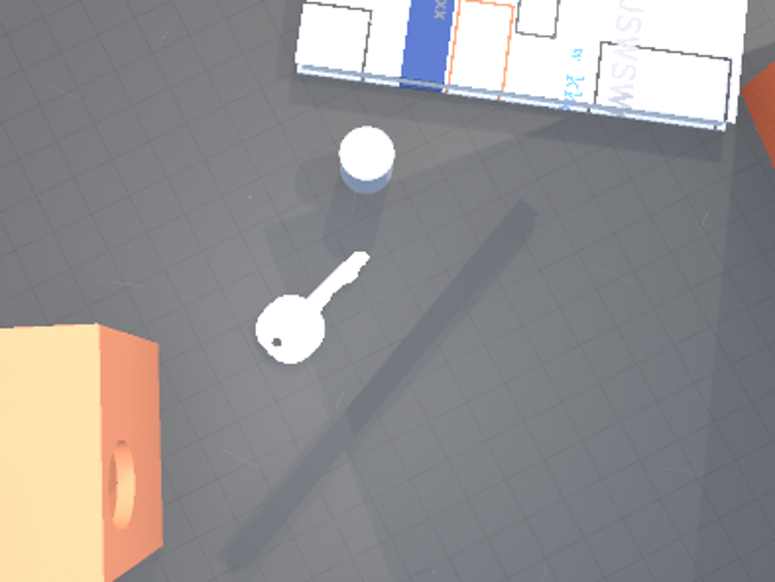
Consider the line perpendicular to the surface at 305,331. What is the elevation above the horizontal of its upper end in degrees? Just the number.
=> 90
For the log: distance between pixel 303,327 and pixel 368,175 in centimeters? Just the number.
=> 6
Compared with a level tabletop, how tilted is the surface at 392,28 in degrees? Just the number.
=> 0
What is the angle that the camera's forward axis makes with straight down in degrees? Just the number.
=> 9
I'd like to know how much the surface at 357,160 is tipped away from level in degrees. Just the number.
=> 1
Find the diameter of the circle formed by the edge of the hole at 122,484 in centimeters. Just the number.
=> 3
